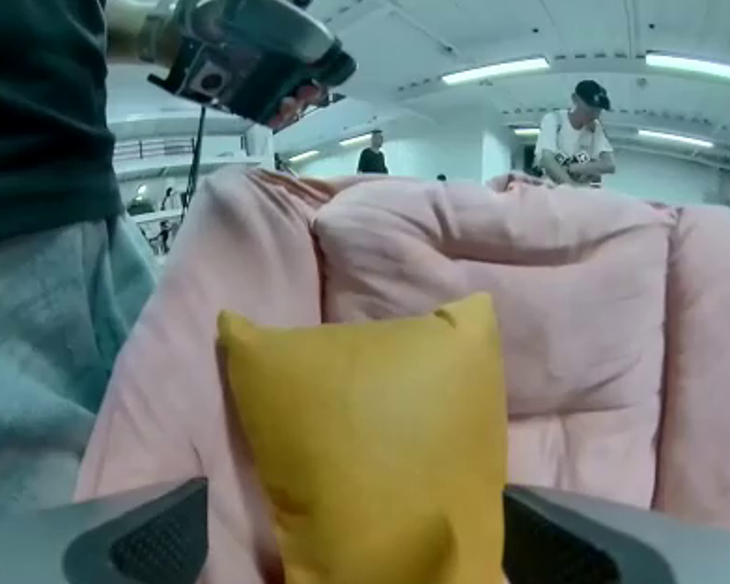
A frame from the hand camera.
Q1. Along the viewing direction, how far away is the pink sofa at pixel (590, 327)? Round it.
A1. ~8 inches

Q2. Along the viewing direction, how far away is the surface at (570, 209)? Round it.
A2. ~9 inches

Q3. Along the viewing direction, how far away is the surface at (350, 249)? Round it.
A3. ~9 inches

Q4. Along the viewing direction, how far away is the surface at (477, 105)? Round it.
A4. ~179 inches

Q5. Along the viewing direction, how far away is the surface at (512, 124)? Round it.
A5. ~188 inches

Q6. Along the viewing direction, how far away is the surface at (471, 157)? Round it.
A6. ~192 inches

